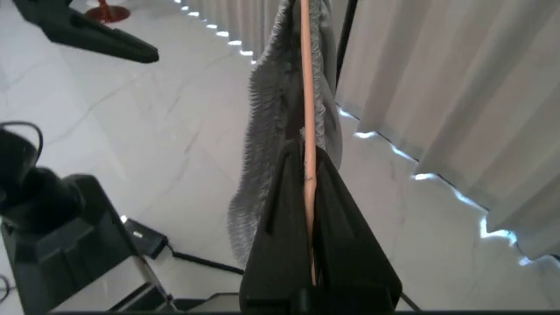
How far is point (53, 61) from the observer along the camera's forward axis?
2.148 m

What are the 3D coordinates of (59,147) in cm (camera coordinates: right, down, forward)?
(-121.6, -5.7, 157.1)

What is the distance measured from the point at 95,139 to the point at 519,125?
2068mm

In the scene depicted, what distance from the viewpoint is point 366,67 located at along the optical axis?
5.221 ft

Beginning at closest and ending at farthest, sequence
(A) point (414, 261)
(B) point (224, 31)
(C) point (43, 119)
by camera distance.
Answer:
(A) point (414, 261)
(C) point (43, 119)
(B) point (224, 31)

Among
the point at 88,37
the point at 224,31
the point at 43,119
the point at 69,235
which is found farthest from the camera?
the point at 224,31

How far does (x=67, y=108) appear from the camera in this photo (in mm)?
1794

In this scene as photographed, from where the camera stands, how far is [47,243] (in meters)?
0.437

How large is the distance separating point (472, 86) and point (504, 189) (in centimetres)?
52.1

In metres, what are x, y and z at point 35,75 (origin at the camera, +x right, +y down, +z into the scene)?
(-1.735, -0.587, 2.023)

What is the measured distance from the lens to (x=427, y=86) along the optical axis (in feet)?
4.473

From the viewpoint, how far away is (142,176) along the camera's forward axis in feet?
4.807

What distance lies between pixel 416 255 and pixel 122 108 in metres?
1.847

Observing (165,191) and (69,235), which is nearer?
(69,235)

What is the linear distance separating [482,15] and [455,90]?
0.323 metres

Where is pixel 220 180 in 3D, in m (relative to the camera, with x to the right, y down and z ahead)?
(-0.295, 0.118, 1.477)

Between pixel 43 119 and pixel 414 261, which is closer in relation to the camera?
pixel 414 261

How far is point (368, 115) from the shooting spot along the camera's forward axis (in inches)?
65.23

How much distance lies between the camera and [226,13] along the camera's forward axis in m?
2.332

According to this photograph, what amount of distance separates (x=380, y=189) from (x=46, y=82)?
2.302 metres

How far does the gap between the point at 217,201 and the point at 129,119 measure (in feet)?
2.759

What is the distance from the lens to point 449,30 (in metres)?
1.167

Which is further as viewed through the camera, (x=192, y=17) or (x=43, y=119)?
(x=192, y=17)
